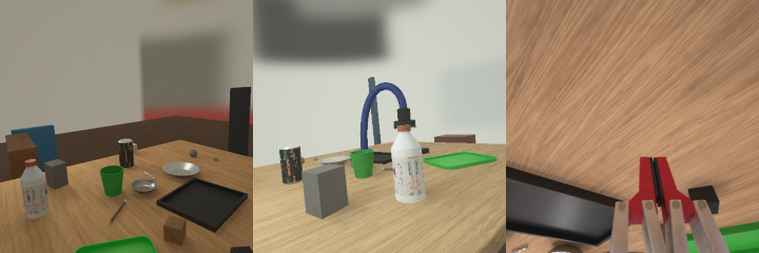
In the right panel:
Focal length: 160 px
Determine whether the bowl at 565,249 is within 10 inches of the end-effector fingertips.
No.
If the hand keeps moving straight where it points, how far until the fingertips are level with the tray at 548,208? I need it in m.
Roughly 0.045 metres ahead of the tips.
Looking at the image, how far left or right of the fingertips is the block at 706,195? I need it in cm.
Approximately 8.8 centimetres right.
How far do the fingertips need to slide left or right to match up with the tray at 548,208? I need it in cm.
Estimate: 15.3 centimetres left.
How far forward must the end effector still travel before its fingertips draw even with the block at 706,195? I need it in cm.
3.0 centimetres ahead.
